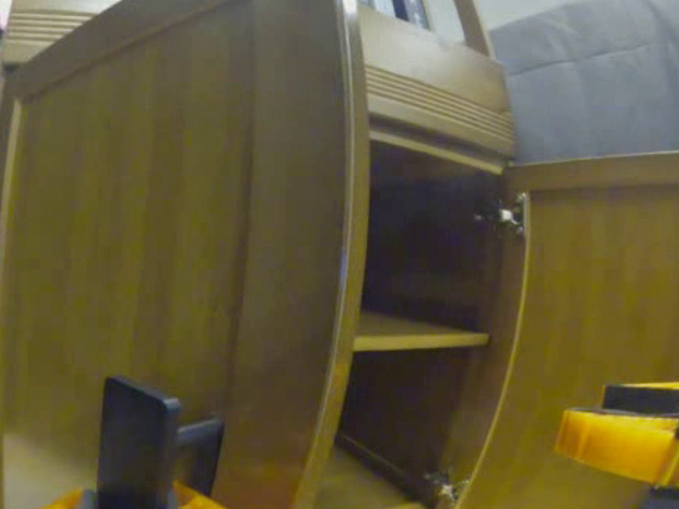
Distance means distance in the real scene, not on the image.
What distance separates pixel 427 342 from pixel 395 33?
0.39 m

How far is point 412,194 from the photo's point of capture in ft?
2.46

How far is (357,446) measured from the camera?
0.76 meters

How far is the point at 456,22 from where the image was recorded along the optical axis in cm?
65.1

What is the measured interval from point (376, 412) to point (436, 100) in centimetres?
54.1

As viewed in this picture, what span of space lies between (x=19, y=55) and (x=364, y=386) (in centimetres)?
73.8

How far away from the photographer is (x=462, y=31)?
632 mm

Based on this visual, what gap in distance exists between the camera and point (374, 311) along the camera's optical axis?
0.77 m

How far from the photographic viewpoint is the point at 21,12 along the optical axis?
0.28 metres

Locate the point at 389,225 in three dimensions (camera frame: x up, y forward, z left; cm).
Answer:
(5.4, 79.1, -8.7)

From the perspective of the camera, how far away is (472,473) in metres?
0.56

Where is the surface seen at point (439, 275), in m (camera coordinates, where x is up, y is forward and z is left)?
(-0.032, 0.690, -0.152)

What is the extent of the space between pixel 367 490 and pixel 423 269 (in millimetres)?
378

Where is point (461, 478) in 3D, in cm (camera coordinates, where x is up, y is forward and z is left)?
(-32.6, 56.9, -20.4)

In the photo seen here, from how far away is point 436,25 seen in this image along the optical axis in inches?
27.39

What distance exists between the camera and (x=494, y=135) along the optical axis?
56.8 centimetres
